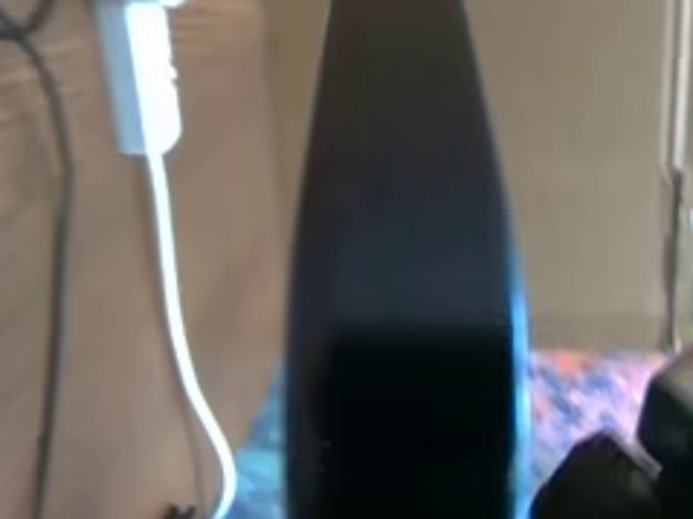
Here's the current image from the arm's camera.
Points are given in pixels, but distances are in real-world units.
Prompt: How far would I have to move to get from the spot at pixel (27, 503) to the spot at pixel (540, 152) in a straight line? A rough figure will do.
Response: 65 centimetres

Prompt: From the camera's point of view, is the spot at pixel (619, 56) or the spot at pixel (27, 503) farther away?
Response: the spot at pixel (619, 56)

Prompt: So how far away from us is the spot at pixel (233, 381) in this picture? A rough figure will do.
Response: 90 centimetres

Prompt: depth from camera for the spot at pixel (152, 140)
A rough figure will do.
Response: 65 centimetres

